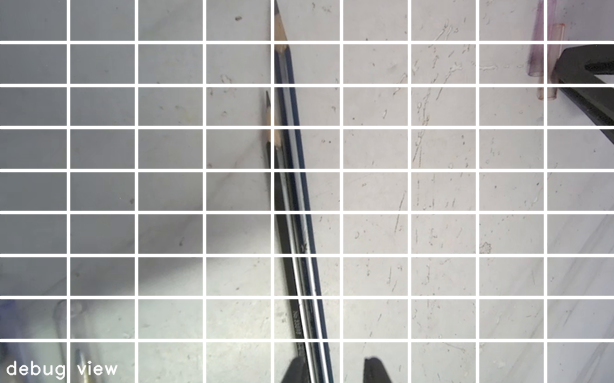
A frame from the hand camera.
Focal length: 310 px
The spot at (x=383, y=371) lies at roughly 8.4 cm from the camera.
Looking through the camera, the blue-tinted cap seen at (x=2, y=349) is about 10.7 cm away.
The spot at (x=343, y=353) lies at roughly 16.2 cm from the camera.
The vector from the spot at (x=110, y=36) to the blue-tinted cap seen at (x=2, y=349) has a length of 9.8 cm.
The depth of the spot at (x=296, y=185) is 13.7 cm.
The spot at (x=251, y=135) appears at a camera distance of 13.1 cm.
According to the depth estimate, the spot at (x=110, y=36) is 11.0 cm from the camera.
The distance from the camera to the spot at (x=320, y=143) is 14.3 cm.
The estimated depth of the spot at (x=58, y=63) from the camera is 10.6 cm.
